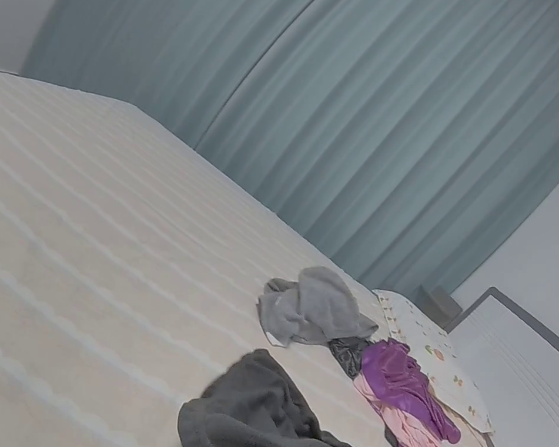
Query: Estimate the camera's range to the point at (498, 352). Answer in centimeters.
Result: 98.7
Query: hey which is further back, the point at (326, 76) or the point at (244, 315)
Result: point at (326, 76)
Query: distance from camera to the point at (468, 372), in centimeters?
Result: 103.1
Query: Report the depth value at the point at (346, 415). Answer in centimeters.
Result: 43.0
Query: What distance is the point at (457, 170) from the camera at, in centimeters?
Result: 157.5
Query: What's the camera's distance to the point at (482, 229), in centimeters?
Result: 159.5
